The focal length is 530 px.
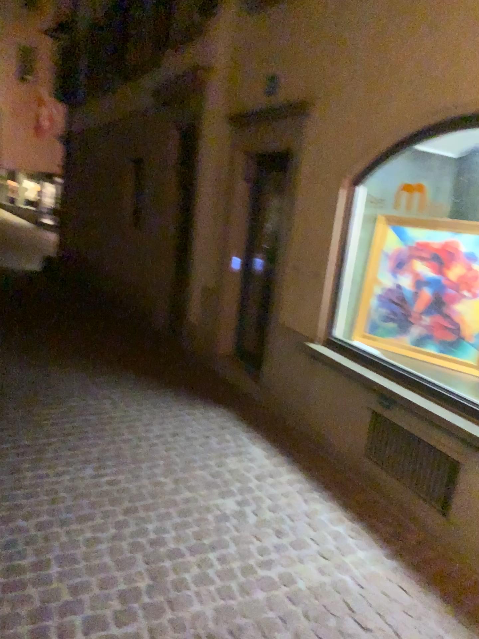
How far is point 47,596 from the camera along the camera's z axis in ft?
7.12

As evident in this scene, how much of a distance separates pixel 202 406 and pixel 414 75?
2.83m

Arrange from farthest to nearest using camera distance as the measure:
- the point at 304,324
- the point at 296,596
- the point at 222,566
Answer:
1. the point at 304,324
2. the point at 222,566
3. the point at 296,596

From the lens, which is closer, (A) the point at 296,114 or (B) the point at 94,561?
(B) the point at 94,561

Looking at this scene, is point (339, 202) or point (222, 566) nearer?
point (222, 566)

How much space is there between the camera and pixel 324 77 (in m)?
3.78

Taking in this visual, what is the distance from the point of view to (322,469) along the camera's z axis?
3385 millimetres

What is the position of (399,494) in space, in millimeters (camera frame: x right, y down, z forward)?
(918, 1038, 3055)

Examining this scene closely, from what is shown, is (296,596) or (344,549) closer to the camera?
(296,596)

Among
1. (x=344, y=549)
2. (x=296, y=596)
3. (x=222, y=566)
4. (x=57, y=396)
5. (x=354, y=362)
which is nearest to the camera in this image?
(x=296, y=596)

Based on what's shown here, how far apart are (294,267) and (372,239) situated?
0.70 metres

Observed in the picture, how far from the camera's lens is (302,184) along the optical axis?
4.05 m

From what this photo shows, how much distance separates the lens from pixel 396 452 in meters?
3.08

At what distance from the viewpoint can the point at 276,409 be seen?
4.31 metres

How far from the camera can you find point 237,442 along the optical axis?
3.73m

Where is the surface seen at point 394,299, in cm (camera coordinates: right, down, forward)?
(107, -9, 368)

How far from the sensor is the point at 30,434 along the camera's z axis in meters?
3.66

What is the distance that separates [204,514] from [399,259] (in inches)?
82.1

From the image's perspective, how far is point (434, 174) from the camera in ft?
12.2

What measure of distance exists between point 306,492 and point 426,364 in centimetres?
107

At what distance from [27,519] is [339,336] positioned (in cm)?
223

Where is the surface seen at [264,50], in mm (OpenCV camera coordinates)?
(226, -2287, 4660)

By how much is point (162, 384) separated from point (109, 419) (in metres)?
0.94
